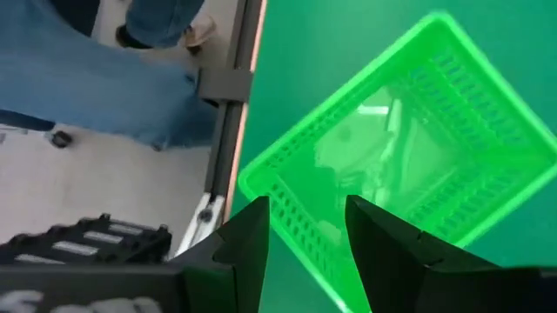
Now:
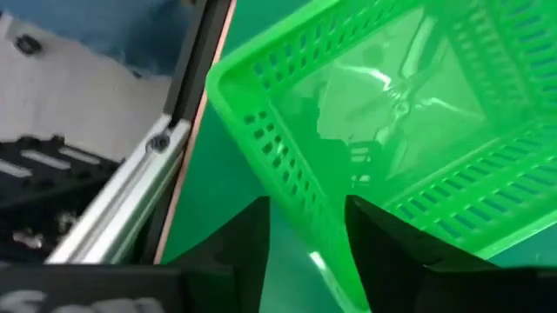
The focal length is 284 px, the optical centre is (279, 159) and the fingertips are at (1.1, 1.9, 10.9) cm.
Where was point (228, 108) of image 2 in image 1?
[255, 192]
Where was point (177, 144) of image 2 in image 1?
[218, 214]
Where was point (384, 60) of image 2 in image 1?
[352, 134]
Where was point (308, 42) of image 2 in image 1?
[298, 137]
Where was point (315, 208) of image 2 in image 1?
[320, 247]
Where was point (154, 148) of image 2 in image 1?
[202, 219]
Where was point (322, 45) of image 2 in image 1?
[309, 136]
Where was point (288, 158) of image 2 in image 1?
[296, 215]
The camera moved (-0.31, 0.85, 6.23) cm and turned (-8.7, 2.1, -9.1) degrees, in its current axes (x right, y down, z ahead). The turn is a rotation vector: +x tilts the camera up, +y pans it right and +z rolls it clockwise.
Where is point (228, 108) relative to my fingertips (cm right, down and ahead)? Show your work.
In image 1: (255, 192)
Lens distortion: small
Without the rotation = (255, 192) rotated by (8.7, -2.1, 9.1) degrees = (243, 144)
Shift in y = 144 - 108 = 36 px
Pixels from centre = 144 - 159 = -15 px
Depth = (focal length · move down - pixels from centre · move ahead) / shift = (284 · 0.85 - (-15) · 6.23) / 36 = (241.4 - (-93.45)) / 36 = 334.85 / 36 = 9.3 cm
Right of the camera = (x - centre x) · depth / focal length = (228 - 279) · 9.3 / 284 = -1.7 cm
Down from the camera = (y - centre y) · depth / focal length = (108 - 159) · 9.3 / 284 = -1.7 cm
Offset = (right, down, depth) - fingertips = (-1.7, -1.7, 9.3) - (1.1, 1.9, 10.9) = (-2.8, -3.6, -1.6) cm
Between the fingers? no
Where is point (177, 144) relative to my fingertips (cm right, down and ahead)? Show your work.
In image 1: (218, 214)
Lens distortion: small
Without the rotation = (218, 214) rotated by (8.7, -2.1, 9.1) degrees = (204, 160)
Shift in x = 204 - 177 = 27 px
Pixels from centre = 204 - 279 = -75 px
Depth = (focal length · move right - pixels from centre · move ahead) / shift = (284 · (-0.31) - (-75) · 6.23) / 27 = (-88.04 - (-467.25)) / 27 = 379.21 / 27 = 14.0 cm
Right of the camera = (x - centre x) · depth / focal length = (177 - 279) · 14.0 / 284 = -5.0 cm
Down from the camera = (y - centre y) · depth / focal length = (144 - 159) · 14.0 / 284 = -0.7 cm
Offset = (right, down, depth) - fingertips = (-5.0, -0.7, 14.0) - (1.1, 1.9, 10.9) = (-6.1, -2.6, 3.1) cm
Between the fingers? no
